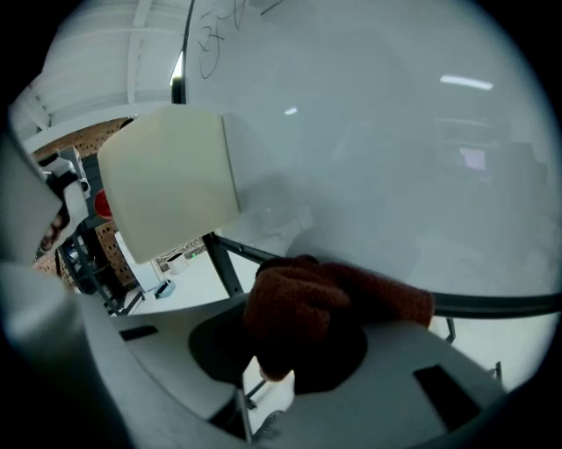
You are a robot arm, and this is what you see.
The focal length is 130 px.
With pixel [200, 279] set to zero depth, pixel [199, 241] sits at 0.6 meters.
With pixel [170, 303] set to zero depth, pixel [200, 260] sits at 0.8 meters.
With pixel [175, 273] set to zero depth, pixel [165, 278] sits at -0.3 meters.
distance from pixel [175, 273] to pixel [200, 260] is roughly 0.4 meters
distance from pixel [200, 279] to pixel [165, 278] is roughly 0.5 meters
